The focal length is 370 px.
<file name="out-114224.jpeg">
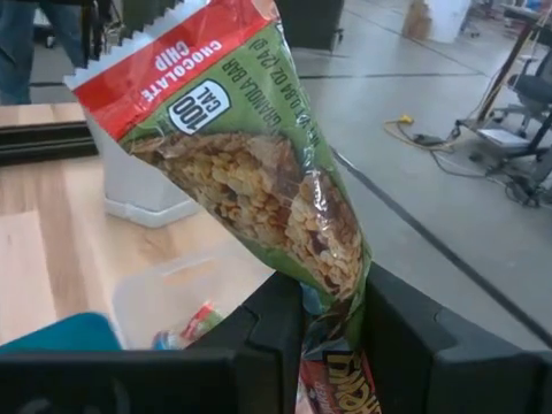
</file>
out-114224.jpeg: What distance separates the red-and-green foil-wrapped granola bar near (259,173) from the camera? 79 millimetres
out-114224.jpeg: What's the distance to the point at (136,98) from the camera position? 73 millimetres
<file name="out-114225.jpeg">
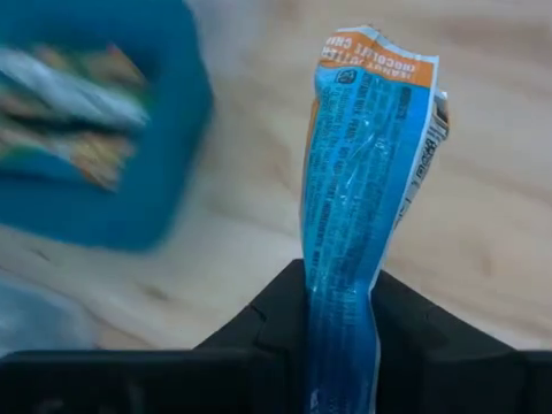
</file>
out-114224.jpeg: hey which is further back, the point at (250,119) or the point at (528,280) the point at (528,280)
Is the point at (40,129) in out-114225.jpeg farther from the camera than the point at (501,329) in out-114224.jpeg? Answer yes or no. no
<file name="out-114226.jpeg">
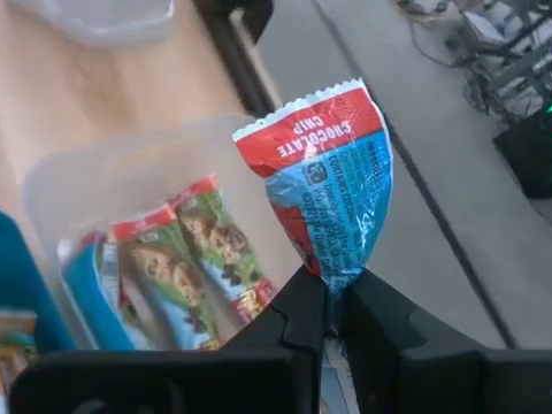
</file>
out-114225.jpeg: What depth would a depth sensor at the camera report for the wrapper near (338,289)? 82 millimetres
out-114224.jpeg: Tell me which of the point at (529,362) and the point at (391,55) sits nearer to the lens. the point at (529,362)
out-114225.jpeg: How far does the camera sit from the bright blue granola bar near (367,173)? 81 millimetres
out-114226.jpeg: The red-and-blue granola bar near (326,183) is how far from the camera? 81 millimetres
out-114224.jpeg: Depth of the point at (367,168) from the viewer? 2443 millimetres
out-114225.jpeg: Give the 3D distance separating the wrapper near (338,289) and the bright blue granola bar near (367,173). 26 millimetres
